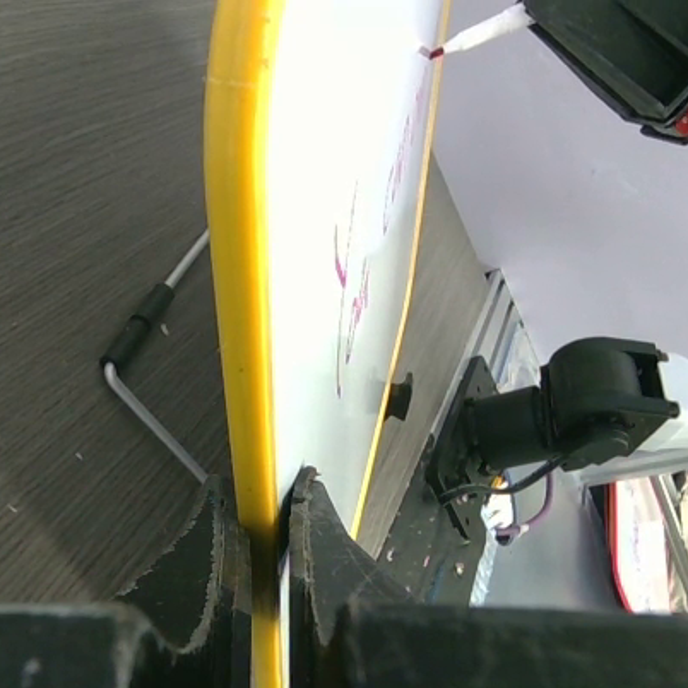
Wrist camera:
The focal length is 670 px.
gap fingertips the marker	25.7 cm.
